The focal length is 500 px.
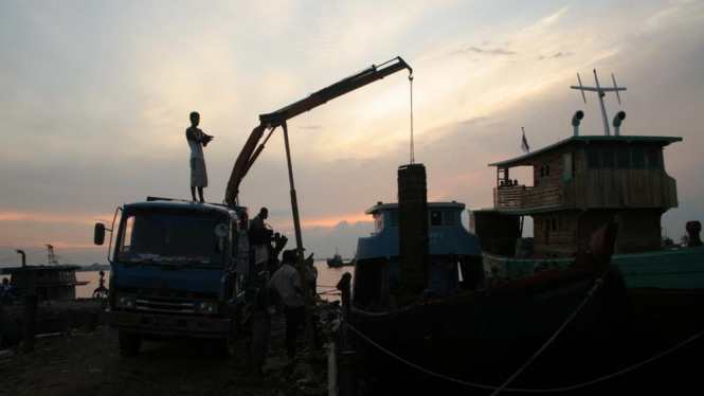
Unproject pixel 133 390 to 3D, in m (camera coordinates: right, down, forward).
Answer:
(-3.61, 3.18, 8.29)

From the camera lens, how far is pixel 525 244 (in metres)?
23.8

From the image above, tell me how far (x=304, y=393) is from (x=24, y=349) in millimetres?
9440

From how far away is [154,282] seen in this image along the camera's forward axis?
9.36m

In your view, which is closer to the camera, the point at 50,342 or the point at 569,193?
the point at 50,342

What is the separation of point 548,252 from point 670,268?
28.6 feet

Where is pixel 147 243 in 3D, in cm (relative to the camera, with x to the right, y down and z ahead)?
(-398, 88, 976)

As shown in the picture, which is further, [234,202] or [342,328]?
[234,202]

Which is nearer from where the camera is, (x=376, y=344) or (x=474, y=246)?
(x=376, y=344)

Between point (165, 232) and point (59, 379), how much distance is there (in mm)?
3194

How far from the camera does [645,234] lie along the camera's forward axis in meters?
20.3

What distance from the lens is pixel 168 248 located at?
9711 millimetres

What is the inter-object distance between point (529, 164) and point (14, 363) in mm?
22904

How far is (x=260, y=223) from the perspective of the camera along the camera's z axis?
1359cm

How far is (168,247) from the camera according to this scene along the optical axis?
31.9 feet

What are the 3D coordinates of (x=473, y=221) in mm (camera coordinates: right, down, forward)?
(6949, 1360, 28609)

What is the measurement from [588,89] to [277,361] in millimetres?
21157

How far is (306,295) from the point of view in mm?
10578

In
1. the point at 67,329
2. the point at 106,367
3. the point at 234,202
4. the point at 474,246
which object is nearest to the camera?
the point at 106,367

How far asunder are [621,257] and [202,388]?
1273cm

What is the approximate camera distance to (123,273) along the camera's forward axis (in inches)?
371

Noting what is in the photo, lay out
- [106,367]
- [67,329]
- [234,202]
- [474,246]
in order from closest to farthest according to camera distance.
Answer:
1. [106,367]
2. [474,246]
3. [234,202]
4. [67,329]

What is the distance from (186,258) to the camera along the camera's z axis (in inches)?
379
